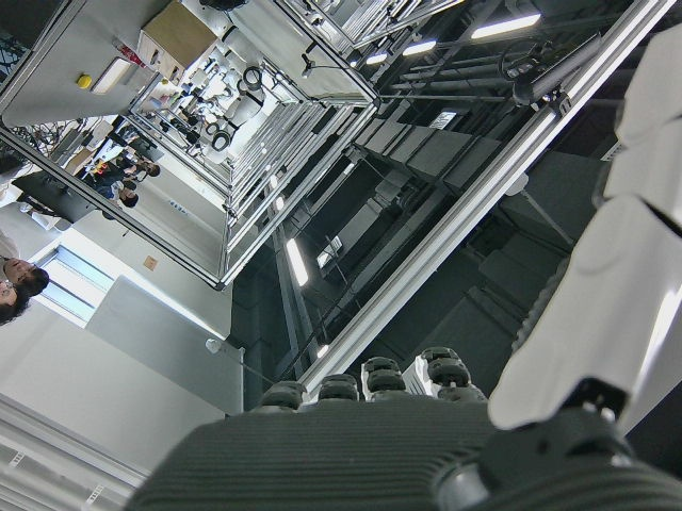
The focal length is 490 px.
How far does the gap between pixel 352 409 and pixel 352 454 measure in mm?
16

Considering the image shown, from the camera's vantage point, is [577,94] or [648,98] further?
[577,94]

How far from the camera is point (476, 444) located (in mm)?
88

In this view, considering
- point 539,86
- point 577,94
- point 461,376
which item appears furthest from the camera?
point 577,94

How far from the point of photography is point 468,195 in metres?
0.673

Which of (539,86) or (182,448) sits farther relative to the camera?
(539,86)

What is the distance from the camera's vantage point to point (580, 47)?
0.587 m

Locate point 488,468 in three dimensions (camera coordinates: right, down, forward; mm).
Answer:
(23, 33, 78)

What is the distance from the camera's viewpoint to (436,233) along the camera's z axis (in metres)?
0.674

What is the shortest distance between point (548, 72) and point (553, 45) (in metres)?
0.076

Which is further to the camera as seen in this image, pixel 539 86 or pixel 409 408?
pixel 539 86

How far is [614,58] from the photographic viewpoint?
669 millimetres

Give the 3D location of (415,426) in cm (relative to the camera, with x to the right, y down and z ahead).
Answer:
(1.4, 3.2, 9.4)

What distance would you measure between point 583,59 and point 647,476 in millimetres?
643

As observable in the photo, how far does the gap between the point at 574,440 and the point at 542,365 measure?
0.049 feet

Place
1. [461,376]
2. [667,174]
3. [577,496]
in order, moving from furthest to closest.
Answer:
1. [461,376]
2. [667,174]
3. [577,496]

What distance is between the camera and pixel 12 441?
1.772ft

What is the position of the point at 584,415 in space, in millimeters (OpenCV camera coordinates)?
(37, 24, 75)

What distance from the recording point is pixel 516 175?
66.5cm

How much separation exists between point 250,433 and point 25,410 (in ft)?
1.863

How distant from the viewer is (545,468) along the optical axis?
0.239 feet

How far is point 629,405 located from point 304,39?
7.988 feet

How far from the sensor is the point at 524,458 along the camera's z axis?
0.076m
